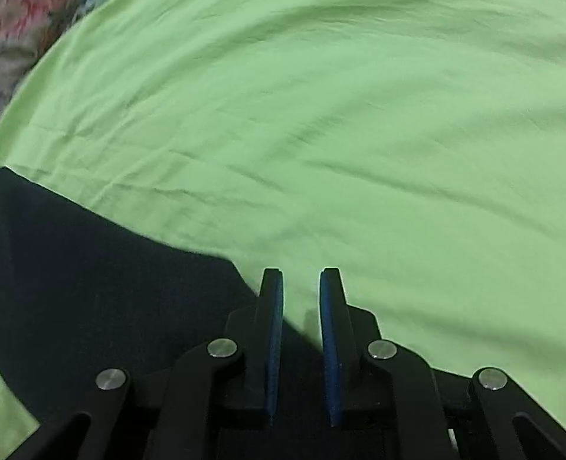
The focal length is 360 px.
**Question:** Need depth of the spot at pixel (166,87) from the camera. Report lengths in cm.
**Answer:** I'd say 27.2 centimetres.

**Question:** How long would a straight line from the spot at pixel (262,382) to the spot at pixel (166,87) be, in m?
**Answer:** About 0.266 metres, straight-line.

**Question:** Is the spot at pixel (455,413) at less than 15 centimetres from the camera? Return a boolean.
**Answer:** true

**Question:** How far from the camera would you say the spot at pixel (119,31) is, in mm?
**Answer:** It's about 321 millimetres away.

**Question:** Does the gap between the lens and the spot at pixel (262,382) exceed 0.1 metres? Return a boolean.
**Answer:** false

